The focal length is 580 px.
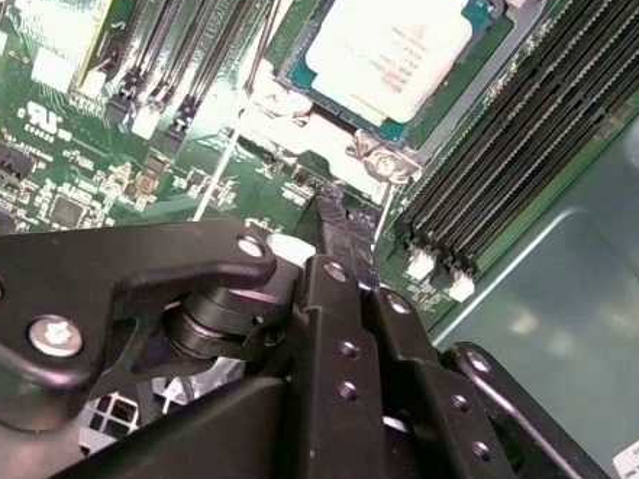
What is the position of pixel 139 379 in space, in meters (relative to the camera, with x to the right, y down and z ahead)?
(-0.032, 0.025, 0.098)

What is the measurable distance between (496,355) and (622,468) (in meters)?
0.07

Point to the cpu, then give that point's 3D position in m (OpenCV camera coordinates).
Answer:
(391, 41), at (0.023, -0.063, 0.190)

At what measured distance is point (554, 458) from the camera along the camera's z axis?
0.10 meters

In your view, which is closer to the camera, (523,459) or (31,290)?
(31,290)

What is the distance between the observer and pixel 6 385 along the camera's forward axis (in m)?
0.06

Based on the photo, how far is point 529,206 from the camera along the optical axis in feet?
0.75

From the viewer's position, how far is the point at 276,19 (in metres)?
0.19

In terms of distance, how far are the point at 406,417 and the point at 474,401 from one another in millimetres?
12

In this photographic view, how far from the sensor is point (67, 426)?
70 mm

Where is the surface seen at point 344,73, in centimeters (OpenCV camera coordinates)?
(0.8, -5.5, 19.5)

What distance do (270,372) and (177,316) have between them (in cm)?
2.1

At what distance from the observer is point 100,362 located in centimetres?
7.0

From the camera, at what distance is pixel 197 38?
19.3 centimetres

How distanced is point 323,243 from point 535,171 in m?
0.11

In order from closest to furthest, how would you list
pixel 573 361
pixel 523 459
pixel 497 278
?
pixel 523 459 → pixel 573 361 → pixel 497 278

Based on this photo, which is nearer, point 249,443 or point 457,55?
point 249,443

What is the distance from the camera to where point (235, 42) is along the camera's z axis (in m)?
0.20
